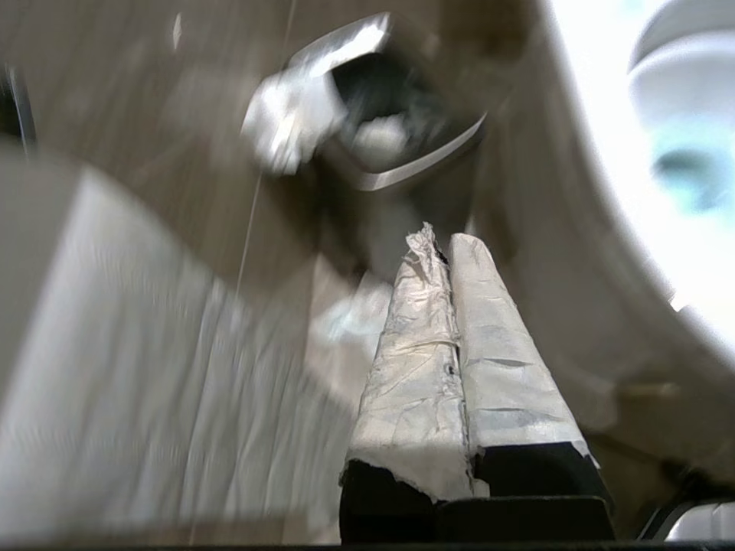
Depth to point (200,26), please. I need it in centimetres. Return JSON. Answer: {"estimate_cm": 38.7}
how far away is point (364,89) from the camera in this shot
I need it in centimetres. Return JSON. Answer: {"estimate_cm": 66.0}
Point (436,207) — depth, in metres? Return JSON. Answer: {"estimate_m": 0.589}
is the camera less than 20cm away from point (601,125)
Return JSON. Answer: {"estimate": false}
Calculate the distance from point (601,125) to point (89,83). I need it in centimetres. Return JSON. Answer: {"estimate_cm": 34.3}
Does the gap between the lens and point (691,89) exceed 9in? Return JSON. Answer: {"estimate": true}
